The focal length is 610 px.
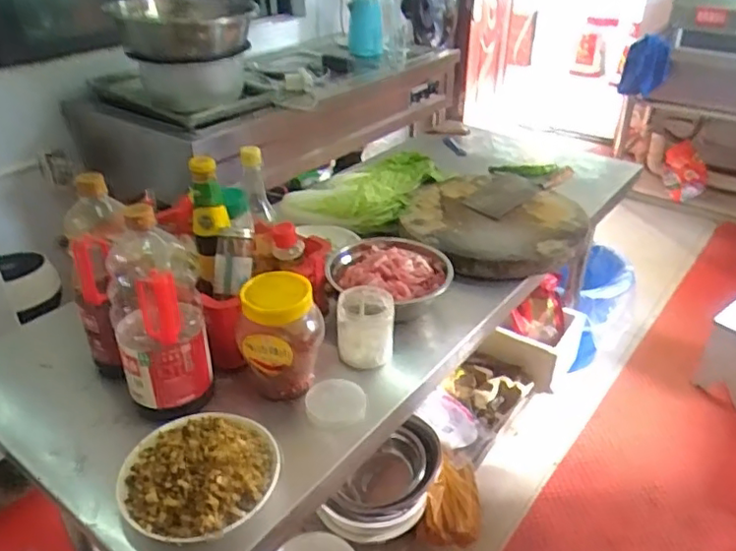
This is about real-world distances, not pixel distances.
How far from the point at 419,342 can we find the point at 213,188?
16.97 inches

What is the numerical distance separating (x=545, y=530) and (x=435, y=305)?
97.9cm

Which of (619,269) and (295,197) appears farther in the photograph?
(619,269)

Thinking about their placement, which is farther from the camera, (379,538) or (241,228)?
(379,538)

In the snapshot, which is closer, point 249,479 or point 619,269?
point 249,479

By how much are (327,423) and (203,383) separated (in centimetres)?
18.1

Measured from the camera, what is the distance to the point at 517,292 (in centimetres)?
116.0

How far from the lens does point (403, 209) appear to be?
4.295ft

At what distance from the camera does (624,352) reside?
7.254ft

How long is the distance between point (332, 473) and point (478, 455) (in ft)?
2.813

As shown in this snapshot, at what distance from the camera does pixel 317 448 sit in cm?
83.5

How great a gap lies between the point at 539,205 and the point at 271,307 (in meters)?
0.736

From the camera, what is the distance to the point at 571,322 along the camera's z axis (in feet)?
5.926

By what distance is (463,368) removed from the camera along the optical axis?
5.849ft

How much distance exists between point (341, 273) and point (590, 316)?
1.210 m

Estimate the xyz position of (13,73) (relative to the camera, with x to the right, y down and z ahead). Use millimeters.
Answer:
(-1145, -653, 1968)

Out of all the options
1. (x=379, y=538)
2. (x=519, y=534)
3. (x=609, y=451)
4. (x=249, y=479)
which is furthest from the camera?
(x=609, y=451)

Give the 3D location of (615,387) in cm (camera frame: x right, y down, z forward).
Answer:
(85.0, 38.4, 209.6)

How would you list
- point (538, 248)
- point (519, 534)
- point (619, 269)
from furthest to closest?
point (619, 269), point (519, 534), point (538, 248)

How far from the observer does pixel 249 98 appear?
196.2 centimetres

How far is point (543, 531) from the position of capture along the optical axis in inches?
66.27

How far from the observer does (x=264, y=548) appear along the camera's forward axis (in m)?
0.737

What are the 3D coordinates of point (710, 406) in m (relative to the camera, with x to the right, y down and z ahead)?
(1.194, 0.457, 2.124)
